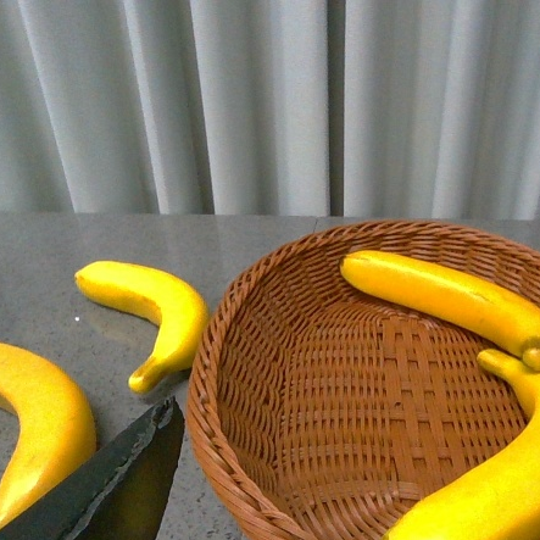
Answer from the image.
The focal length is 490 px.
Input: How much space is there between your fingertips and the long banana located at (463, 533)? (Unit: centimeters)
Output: 13.5 cm
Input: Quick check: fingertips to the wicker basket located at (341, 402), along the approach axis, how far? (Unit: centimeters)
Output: 16.7 cm
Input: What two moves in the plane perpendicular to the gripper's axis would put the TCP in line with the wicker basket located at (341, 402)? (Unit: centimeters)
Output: right 0.3 cm, down 15.0 cm
